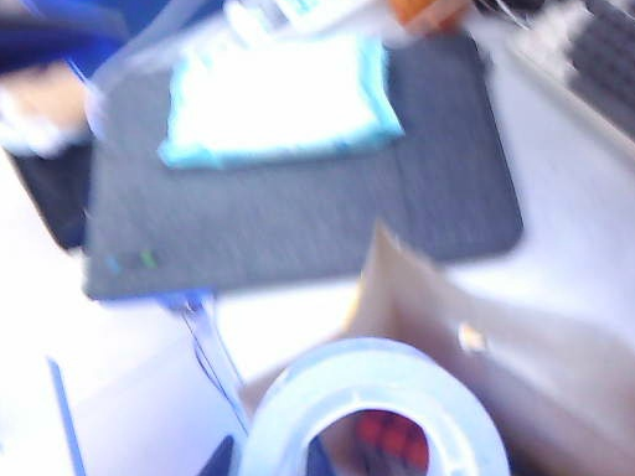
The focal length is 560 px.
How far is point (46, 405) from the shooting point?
0.52 m

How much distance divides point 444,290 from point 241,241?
31.8 centimetres

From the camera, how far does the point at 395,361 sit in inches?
3.91

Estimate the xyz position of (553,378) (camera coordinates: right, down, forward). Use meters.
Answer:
(0.106, 0.063, 0.255)

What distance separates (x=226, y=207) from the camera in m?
0.56

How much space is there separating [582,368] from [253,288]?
339 mm

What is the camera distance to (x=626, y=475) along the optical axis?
25.2 cm

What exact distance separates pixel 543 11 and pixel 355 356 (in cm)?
60.8

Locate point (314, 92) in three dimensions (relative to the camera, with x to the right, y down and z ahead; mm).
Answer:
(-3, -145, 558)

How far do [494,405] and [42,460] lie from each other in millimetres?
385

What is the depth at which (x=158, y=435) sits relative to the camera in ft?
4.13

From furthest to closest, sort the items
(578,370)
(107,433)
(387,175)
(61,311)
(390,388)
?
(61,311), (107,433), (387,175), (578,370), (390,388)

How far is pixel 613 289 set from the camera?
49.3 cm

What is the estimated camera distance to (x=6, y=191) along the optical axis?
5.280 feet

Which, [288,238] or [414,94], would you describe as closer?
[288,238]

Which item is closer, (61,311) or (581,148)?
(581,148)

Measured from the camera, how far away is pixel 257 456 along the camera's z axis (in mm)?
97
